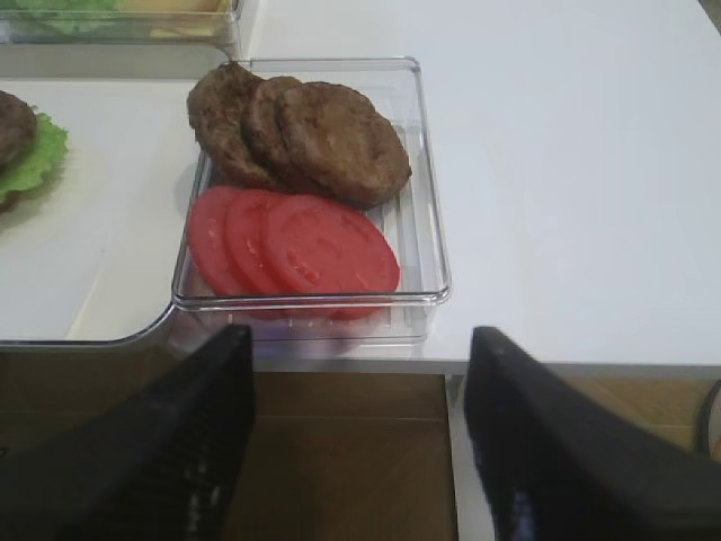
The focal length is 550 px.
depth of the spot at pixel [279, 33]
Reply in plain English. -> The camera is 0.473 meters from the spot at pixel [279, 33].
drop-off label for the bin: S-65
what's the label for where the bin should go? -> the bin should go to S-65.
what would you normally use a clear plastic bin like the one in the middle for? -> holding or storing food
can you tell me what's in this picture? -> a clear plastic bin holding brown meat patties and red tomato slices sits on a white surface, with part of another bin and a patty on lettuce at the left and two dark blurry gripper fingers at the bottom.
